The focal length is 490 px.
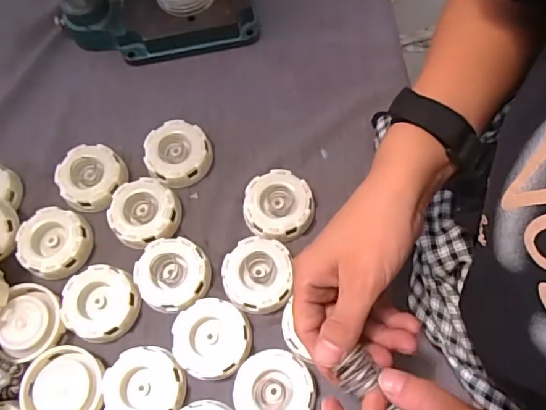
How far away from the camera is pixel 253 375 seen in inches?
14.97

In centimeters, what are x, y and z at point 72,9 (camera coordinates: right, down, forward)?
(-20.0, -19.5, 49.1)

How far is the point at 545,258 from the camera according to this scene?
21.9cm

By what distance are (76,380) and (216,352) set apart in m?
0.11

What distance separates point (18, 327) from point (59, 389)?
6.3 cm

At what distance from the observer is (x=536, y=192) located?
0.717 feet

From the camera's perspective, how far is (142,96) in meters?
0.51

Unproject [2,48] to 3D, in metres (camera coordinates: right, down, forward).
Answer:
(-0.295, -0.171, 0.536)

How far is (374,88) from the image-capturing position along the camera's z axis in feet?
1.58

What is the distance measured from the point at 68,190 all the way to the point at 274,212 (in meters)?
0.19

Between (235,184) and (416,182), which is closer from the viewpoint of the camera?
(416,182)

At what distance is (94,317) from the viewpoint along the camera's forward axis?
1.344ft

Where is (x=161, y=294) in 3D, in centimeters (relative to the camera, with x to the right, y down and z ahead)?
(-9.3, 7.4, 40.7)

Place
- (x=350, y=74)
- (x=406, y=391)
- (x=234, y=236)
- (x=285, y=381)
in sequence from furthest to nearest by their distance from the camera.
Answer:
1. (x=350, y=74)
2. (x=234, y=236)
3. (x=285, y=381)
4. (x=406, y=391)

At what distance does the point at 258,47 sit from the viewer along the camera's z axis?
517 mm

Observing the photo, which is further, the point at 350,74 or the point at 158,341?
the point at 350,74

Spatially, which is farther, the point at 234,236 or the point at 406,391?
the point at 234,236

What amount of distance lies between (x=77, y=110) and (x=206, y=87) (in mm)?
135

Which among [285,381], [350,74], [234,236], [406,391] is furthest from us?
[350,74]

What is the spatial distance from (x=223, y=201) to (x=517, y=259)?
10.57 inches

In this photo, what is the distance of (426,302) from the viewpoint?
1.241 ft

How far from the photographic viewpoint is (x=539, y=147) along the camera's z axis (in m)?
0.22

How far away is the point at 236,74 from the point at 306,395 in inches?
12.52
